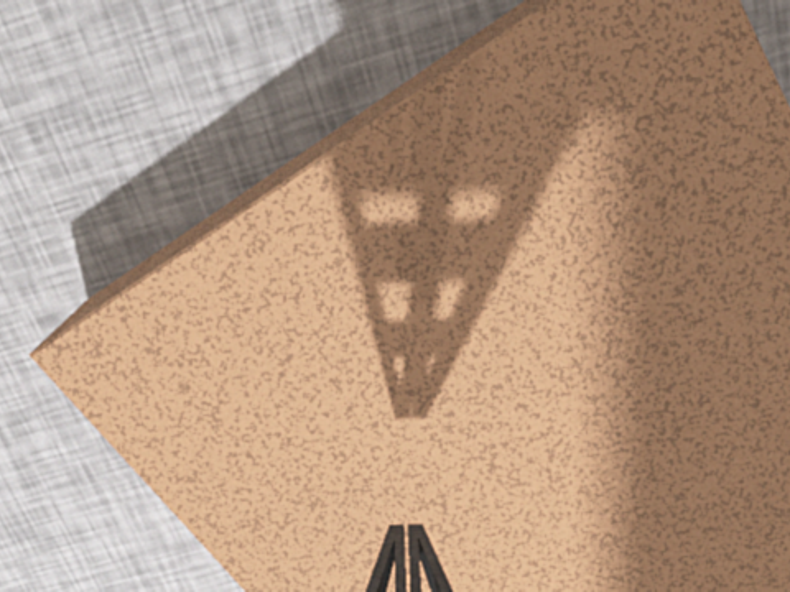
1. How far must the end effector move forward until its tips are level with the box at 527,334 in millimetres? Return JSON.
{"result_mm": 26}
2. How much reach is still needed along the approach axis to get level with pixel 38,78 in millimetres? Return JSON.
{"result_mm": 62}
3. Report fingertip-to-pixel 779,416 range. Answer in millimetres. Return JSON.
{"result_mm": 101}
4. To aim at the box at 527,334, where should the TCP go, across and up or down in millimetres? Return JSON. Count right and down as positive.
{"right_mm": 30, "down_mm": -38}
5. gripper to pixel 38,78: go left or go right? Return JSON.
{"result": "left"}
